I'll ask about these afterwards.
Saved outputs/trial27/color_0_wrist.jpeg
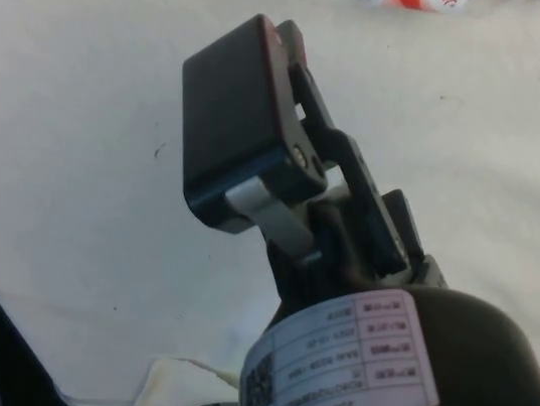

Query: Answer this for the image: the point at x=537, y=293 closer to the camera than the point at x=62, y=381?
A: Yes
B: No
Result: A
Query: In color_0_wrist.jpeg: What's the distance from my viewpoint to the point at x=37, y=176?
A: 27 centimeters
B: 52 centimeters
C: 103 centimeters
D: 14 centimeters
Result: B
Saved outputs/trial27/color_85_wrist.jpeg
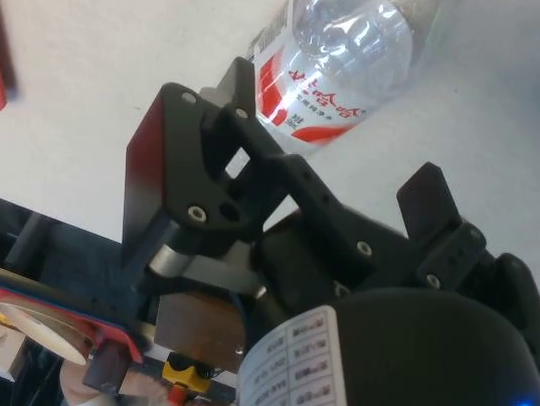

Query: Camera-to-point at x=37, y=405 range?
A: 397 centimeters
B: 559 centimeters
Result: A
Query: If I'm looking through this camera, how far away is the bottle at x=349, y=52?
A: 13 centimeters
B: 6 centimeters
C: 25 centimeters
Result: C
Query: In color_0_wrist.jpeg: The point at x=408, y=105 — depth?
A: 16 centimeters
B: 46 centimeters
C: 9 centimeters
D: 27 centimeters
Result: B
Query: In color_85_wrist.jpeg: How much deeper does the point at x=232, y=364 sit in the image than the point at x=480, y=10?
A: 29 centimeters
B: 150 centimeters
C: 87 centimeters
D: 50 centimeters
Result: C
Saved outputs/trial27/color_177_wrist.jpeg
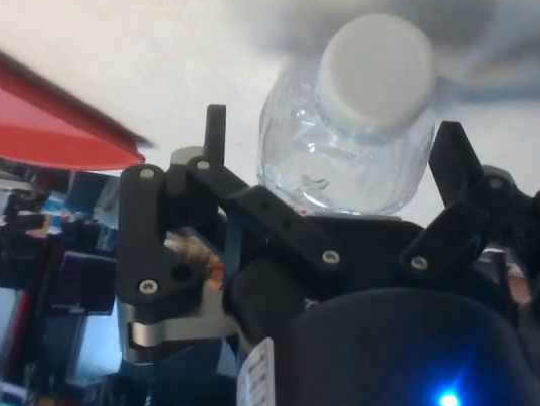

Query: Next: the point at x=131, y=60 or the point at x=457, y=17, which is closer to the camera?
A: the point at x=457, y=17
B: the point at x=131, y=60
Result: A
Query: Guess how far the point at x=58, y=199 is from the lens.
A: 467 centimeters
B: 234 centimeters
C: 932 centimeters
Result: B
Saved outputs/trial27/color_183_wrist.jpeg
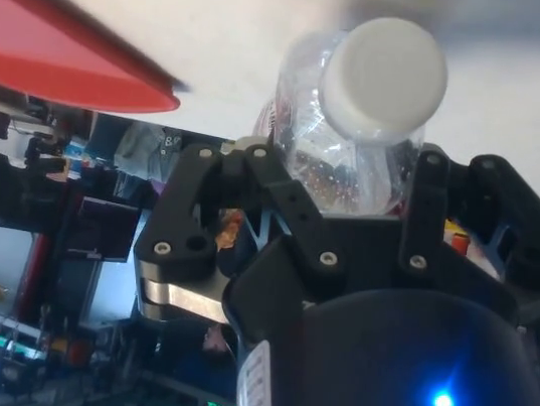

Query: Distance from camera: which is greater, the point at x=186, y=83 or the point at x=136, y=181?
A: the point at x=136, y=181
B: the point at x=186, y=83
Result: A
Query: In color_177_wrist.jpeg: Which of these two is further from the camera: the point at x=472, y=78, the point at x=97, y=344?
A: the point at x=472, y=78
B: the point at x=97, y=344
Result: B
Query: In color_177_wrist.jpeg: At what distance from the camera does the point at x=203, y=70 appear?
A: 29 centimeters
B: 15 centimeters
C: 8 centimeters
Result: A
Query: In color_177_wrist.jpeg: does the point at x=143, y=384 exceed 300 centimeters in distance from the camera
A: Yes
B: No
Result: A
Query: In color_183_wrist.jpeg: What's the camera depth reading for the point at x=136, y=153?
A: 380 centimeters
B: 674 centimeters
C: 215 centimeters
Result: C
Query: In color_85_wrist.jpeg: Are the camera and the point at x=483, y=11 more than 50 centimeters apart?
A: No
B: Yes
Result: A
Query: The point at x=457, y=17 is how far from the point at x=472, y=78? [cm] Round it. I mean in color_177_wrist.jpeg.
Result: 5 centimeters
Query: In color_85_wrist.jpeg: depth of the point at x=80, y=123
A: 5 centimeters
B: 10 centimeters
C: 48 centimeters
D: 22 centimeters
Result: C
